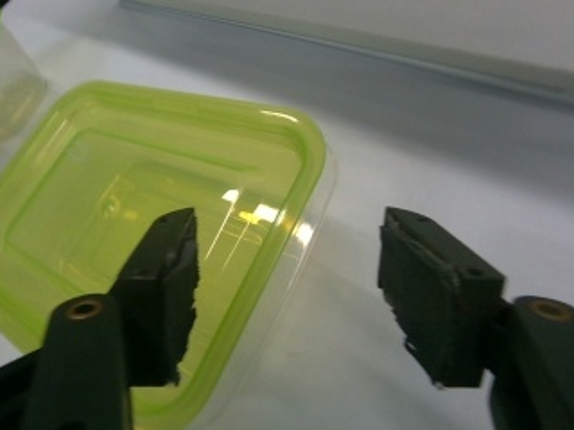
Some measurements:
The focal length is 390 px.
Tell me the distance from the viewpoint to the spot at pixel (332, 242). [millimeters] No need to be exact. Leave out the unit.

161

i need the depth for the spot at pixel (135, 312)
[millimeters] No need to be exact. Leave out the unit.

71

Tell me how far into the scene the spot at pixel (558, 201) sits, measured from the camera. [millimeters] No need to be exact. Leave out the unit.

141

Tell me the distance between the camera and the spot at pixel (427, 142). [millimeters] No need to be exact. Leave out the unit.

167

